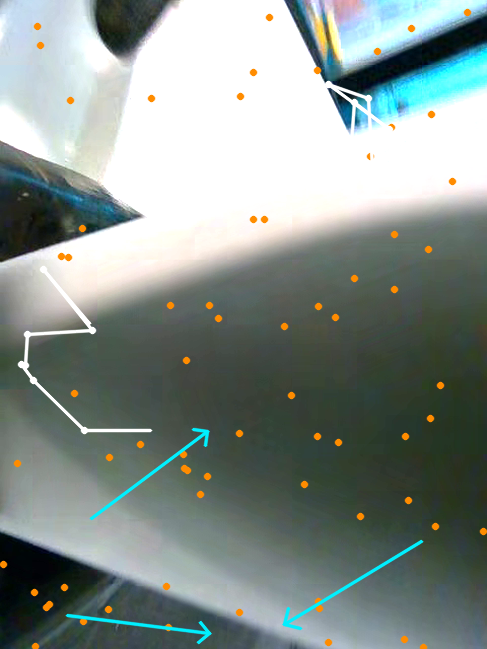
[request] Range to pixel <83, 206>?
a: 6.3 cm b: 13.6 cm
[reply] a
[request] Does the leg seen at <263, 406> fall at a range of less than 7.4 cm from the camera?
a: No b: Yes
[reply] b
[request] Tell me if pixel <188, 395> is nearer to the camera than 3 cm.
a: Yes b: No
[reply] b
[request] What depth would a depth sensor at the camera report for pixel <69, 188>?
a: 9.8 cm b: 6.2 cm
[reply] b
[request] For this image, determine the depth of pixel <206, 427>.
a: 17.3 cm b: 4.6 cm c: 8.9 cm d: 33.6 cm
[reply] b
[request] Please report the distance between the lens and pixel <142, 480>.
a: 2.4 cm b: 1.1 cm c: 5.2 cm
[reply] c
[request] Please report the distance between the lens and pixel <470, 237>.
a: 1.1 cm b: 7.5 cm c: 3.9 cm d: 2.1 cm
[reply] c
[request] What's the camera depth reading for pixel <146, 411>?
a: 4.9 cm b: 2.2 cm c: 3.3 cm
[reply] a
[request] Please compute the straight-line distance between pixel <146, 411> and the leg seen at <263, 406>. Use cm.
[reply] 1.6 cm
